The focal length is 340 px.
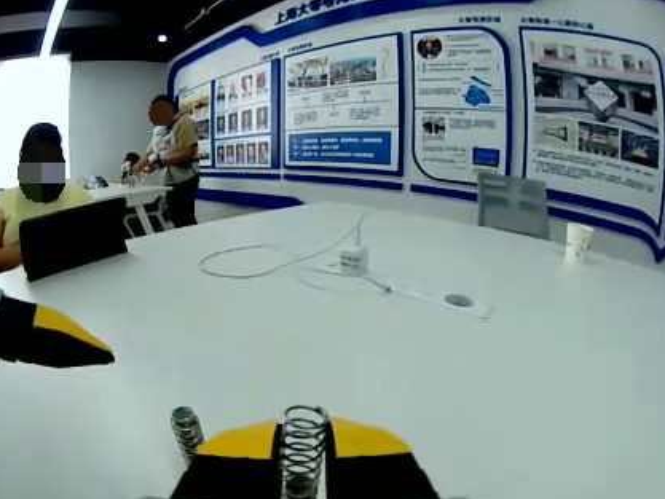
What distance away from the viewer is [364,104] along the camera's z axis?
2.348 meters

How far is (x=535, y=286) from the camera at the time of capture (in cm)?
49.1

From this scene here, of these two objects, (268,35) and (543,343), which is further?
(268,35)

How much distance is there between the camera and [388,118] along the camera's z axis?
2261 mm

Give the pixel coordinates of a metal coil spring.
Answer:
(300, 447)

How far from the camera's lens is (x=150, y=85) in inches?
155.02

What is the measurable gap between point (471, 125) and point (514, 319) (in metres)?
1.885

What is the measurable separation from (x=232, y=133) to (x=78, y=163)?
2237 millimetres

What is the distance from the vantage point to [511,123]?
1.741 meters

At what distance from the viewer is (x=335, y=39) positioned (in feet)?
7.662

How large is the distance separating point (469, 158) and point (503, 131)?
29.3 cm

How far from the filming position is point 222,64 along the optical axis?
3.247 metres

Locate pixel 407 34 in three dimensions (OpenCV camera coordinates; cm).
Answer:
(55.6, -151.9, 197.8)

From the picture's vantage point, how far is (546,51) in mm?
1452

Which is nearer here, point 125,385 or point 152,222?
point 125,385

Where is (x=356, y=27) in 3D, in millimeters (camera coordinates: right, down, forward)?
(219, -1728, 2201)

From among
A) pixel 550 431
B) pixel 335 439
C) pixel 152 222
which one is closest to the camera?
pixel 335 439

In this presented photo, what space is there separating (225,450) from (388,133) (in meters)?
2.432
